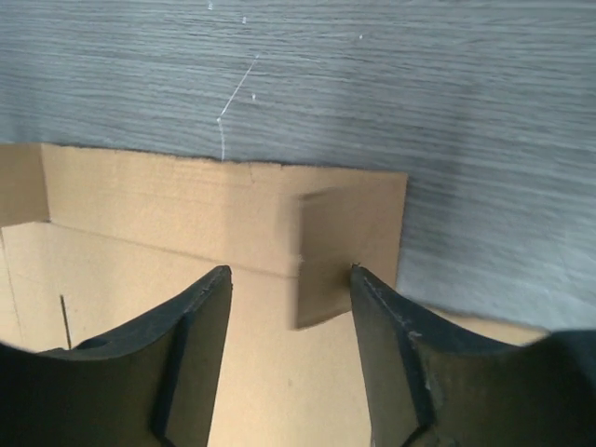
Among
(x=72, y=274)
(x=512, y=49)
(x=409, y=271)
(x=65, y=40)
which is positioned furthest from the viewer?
(x=72, y=274)

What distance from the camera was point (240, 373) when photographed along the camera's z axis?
0.226 metres

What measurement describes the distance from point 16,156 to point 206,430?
0.785 ft

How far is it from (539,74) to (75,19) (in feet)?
0.792

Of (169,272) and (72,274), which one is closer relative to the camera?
(169,272)

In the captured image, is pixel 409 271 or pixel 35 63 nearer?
pixel 409 271

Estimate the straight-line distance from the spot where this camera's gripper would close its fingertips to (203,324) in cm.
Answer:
5.1

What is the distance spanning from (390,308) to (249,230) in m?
0.115

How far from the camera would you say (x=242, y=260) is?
0.204 meters

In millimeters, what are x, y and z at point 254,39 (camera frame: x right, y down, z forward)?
(-18, -88, 169)

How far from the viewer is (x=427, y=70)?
0.142 metres

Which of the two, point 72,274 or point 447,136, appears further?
point 72,274

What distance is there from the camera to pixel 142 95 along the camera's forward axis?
20.6 cm

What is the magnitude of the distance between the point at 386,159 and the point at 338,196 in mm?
40

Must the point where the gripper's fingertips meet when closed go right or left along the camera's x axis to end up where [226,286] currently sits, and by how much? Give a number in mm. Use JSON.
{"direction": "left", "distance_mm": 23}

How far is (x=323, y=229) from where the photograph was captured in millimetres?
130

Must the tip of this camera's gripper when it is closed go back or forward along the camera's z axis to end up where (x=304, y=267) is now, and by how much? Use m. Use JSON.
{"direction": "back", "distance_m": 0.019}

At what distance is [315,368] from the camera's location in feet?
0.657

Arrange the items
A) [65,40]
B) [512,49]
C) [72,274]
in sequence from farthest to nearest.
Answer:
1. [72,274]
2. [65,40]
3. [512,49]

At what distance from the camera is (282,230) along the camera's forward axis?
0.617ft

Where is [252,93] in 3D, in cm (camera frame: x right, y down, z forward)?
(-1.9, -6.5, 17.6)

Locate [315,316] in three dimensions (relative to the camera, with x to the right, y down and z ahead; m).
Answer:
(0.009, 0.034, 0.141)

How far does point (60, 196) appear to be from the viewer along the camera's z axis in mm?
261

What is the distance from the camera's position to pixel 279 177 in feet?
0.595

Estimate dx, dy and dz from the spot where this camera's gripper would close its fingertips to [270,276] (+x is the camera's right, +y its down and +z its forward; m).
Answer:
(-0.010, 0.008, 0.049)

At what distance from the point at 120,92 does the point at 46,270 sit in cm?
16.9

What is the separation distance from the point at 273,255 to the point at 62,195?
17.1cm
